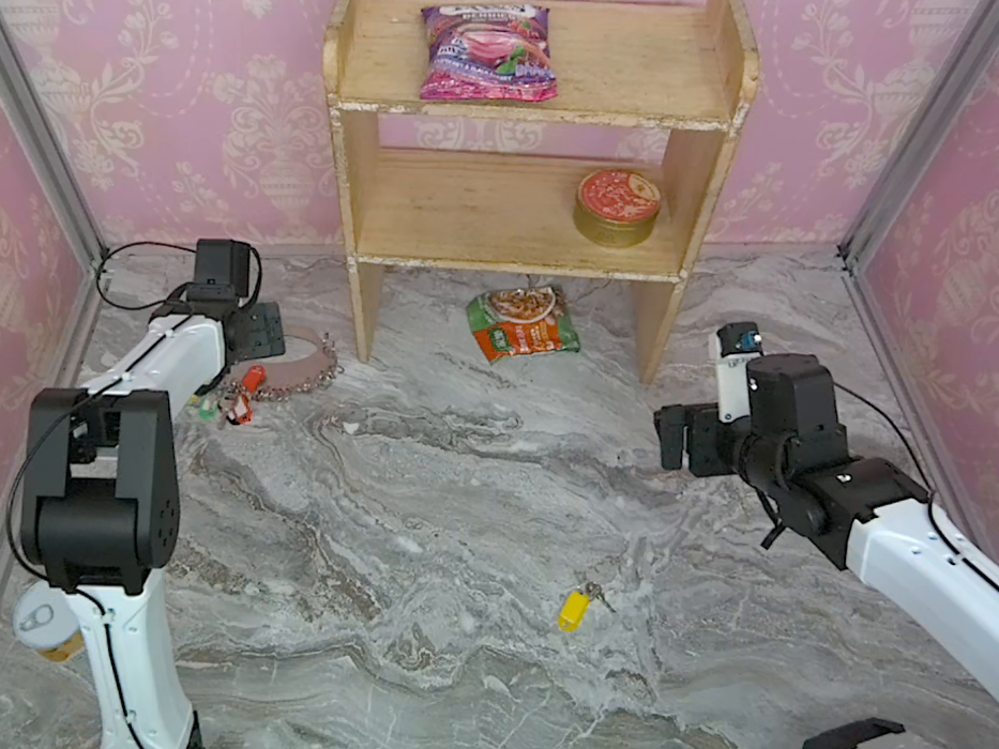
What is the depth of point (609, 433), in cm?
102.0
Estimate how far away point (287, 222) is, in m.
1.24
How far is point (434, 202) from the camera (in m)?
1.00
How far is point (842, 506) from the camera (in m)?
0.58
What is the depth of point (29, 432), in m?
0.55
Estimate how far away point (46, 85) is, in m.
1.06
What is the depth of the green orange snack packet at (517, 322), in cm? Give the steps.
Opposite edges: (468, 328), (566, 317)
Actual span ≈ 13.9 cm
Apparent span = √((566 - 468)² + (328 - 317)²) = 99 px
Focal length ≈ 800 px
Distance from the camera = focal length × actual span / apparent span = 800 × 13.9 / 99 = 112.3 cm
